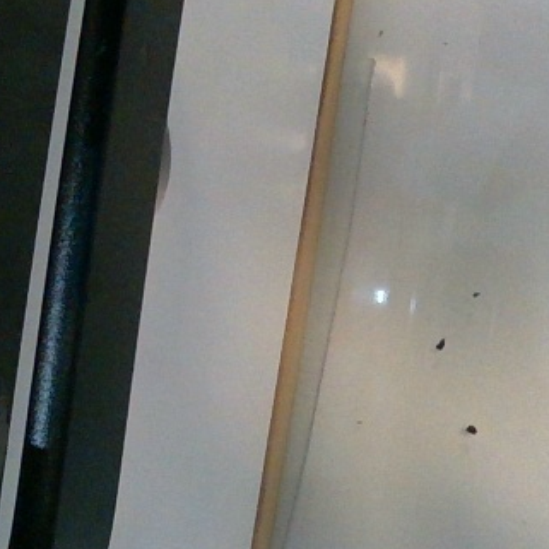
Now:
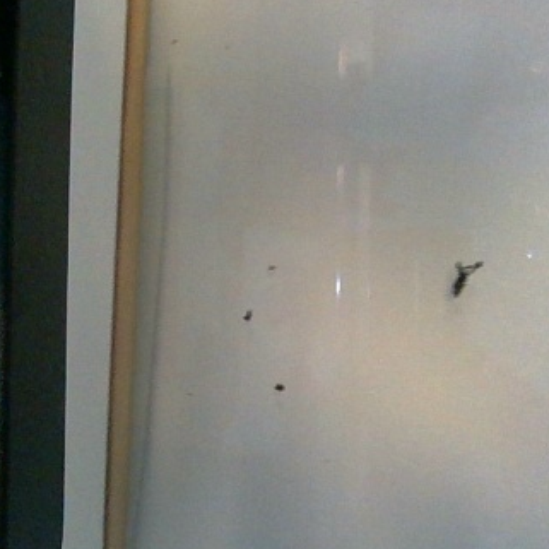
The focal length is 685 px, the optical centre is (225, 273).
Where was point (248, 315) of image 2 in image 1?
[441, 344]
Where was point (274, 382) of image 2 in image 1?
[464, 423]
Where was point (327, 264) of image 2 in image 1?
[545, 297]
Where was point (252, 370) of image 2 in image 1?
[438, 407]
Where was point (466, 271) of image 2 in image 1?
out of view
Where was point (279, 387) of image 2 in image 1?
[471, 430]
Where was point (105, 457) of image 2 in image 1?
[258, 481]
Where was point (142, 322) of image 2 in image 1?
[311, 337]
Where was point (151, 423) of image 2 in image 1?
[309, 450]
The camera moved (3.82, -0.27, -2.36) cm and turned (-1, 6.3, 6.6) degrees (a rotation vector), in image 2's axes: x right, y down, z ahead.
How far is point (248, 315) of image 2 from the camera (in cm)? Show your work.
In image 1: (441, 344)
Lens distortion: small
With the camera's turn undone = (441, 344) rotated by (1, -6.3, -6.6) degrees = (366, 310)
Parallax in x = 366 - 248 = 118 px
Pixels from centre = 366 - 225 = 141 px
Depth = (focal length * move right - pixels from centre * move ahead) / parallax = (685 * 3.82 - 141 * (-2.36)) / 118 = (2616.7 - (-332.76)) / 118 = 2949.46 / 118 = 25.0 cm
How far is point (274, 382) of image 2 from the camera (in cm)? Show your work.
In image 1: (464, 423)
Lens distortion: small
With the camera's turn undone = (464, 423) rotated by (1, -6.3, -6.6) degrees = (396, 383)
Parallax in x = 396 - 274 = 122 px
Pixels from centre = 396 - 225 = 171 px
Depth = (focal length * move right - pixels from centre * move ahead) / parallax = (685 * 3.82 - 171 * (-2.36)) / 122 = (2616.7 - (-403.56)) / 122 = 3020.26 / 122 = 24.8 cm
